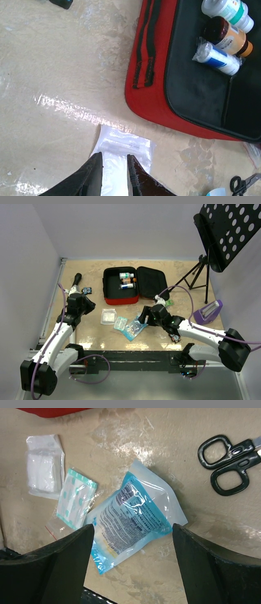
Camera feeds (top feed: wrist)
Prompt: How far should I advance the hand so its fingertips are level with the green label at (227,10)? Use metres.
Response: approx. 0.267 metres

